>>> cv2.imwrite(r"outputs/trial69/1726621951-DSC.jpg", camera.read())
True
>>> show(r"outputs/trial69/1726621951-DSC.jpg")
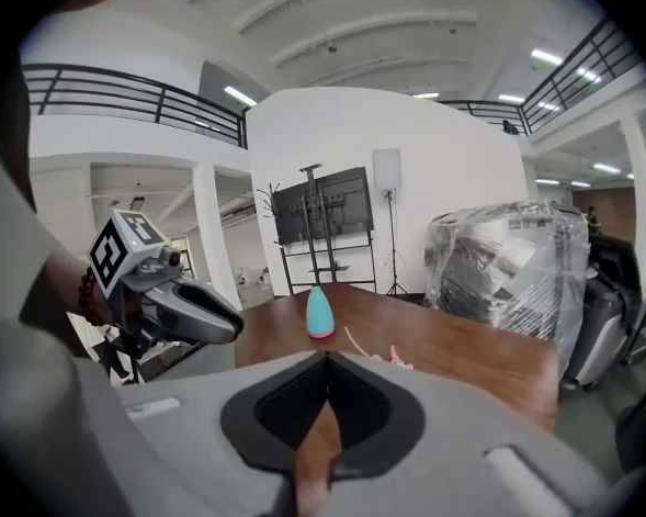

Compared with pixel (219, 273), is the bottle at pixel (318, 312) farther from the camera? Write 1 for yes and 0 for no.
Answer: 0
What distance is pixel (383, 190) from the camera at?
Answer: 1.65 m
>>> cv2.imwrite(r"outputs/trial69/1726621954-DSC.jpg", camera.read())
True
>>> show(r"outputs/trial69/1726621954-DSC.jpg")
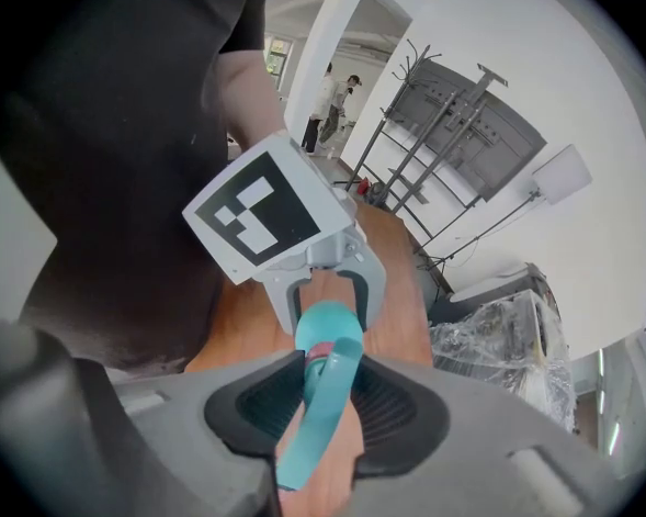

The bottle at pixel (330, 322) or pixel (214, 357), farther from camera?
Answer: Pixel (214, 357)
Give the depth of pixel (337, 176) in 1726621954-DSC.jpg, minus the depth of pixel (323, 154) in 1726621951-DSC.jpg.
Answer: 0.30 m
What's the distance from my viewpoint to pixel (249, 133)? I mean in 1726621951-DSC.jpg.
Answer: 2.22 m
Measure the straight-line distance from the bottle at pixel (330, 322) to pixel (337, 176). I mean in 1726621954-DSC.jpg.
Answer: 2.32 m
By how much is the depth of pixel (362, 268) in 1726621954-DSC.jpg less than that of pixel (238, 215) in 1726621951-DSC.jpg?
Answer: 4.00 m
